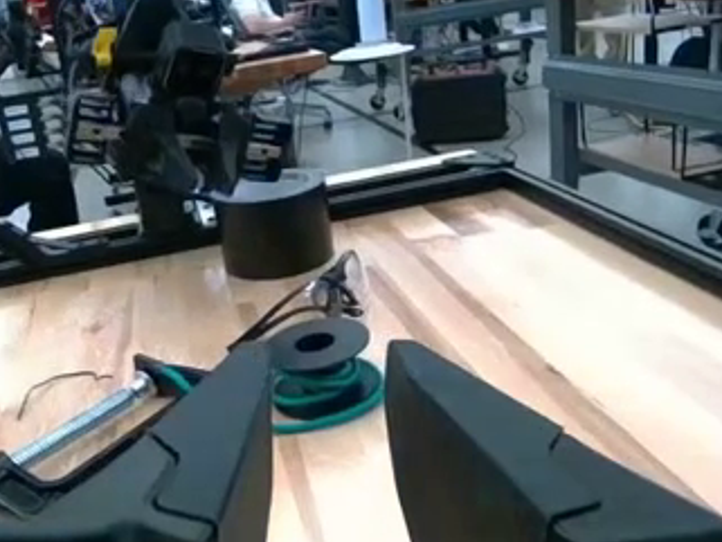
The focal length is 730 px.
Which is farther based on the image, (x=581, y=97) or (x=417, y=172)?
(x=581, y=97)

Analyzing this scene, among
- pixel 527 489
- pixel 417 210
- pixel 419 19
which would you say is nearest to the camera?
pixel 527 489

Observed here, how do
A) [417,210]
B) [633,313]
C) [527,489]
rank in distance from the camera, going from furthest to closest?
[417,210] → [633,313] → [527,489]

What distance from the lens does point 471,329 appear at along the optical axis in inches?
20.27

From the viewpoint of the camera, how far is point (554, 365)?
46.1 cm

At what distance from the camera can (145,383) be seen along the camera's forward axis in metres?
0.46

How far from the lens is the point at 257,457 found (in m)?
0.08

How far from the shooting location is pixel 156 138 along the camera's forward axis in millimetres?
553

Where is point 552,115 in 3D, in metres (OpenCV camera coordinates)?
(0.533, -0.443, 2.145)

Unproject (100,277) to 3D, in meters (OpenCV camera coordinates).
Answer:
(-0.258, 0.007, 0.690)

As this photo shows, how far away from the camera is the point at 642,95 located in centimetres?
173.7

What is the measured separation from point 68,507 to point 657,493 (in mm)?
51

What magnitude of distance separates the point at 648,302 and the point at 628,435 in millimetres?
155

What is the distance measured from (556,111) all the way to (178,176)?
1.75 metres

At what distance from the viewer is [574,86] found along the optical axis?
6.441 feet

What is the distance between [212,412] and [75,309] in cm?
59.6

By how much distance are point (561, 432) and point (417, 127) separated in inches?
156.25

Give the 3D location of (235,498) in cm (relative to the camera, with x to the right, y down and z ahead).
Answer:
(-1.1, 2.0, 6.3)

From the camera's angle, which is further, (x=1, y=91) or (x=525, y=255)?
(x=1, y=91)

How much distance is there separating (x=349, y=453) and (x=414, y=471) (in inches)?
12.38

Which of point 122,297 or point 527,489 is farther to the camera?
point 122,297

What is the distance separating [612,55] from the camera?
6.365 feet

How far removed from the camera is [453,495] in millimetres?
81
